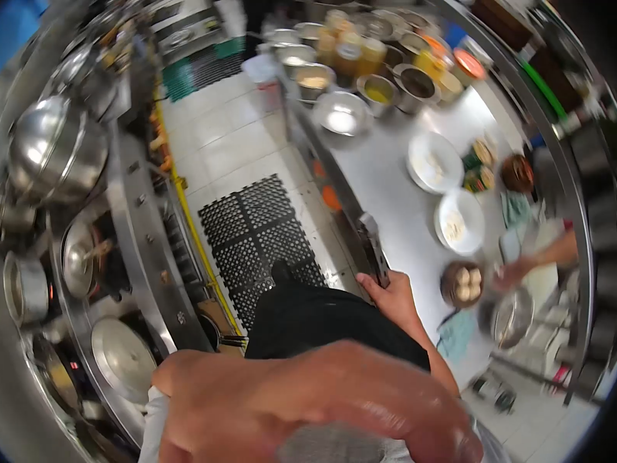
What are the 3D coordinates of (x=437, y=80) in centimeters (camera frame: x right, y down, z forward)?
(45.3, -50.0, 59.4)

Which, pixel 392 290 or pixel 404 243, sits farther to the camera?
pixel 404 243

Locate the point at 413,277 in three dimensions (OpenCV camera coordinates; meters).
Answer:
(0.324, 0.139, 0.665)

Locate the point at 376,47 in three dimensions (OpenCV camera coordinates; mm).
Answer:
(228, -557, 543)

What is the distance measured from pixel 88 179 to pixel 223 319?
0.99 metres

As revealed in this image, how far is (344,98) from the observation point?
61.4cm

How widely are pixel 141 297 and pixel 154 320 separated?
91 mm

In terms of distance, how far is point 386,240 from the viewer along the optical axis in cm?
69.3

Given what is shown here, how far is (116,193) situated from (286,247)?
39.34 inches

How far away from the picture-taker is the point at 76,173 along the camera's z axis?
1.695 ft

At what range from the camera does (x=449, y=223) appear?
0.64 meters

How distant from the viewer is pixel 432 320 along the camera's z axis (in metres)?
0.62

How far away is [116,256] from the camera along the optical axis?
612mm

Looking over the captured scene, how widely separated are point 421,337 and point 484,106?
99.3 centimetres

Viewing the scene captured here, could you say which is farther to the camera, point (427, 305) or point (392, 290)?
point (427, 305)

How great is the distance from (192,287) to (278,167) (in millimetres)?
994

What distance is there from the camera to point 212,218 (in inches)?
56.61

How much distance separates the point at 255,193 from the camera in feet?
4.83

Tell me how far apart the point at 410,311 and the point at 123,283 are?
815mm

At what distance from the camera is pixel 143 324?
0.61 m
